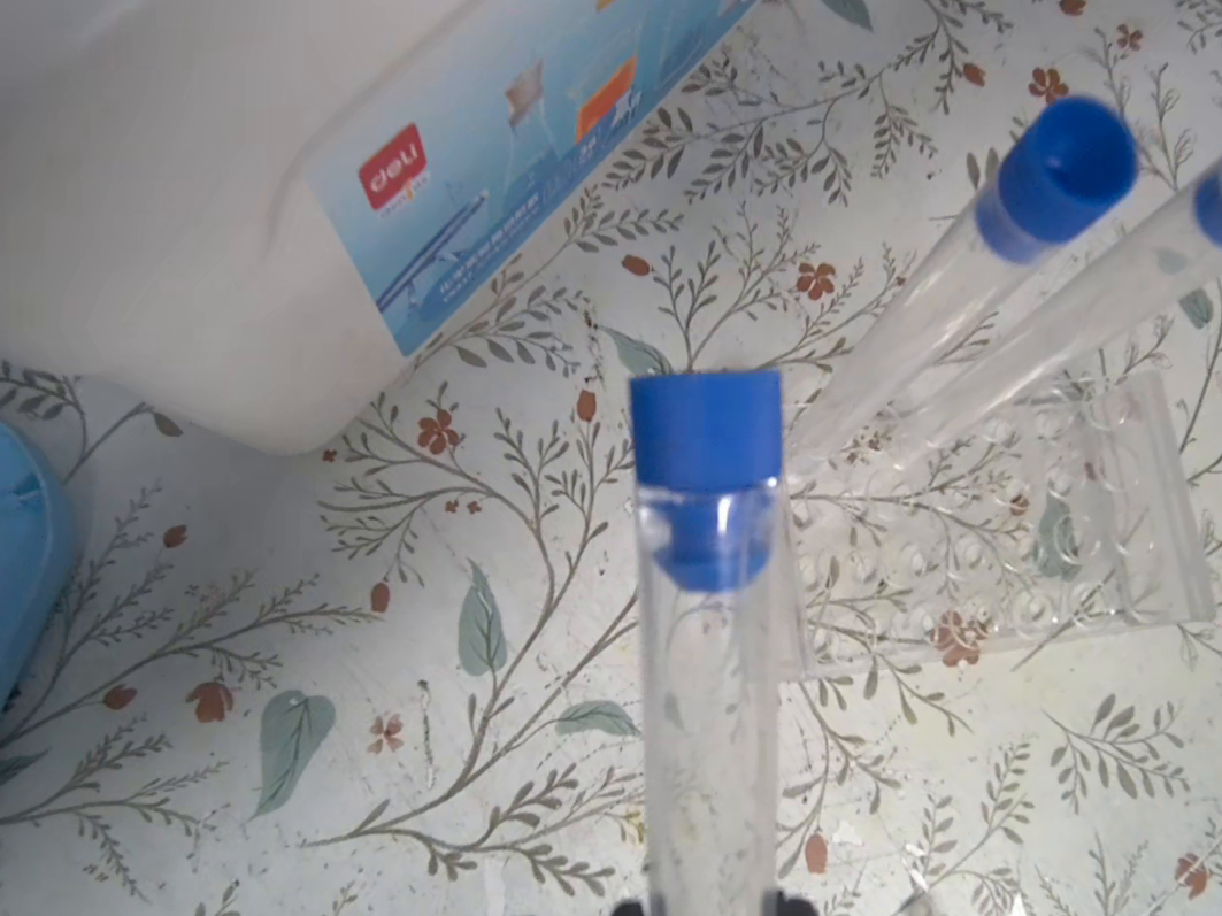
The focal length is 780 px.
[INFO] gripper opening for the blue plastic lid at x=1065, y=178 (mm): 15
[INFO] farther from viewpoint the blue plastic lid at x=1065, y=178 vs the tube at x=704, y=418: blue plastic lid
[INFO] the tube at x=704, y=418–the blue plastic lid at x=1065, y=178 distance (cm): 7
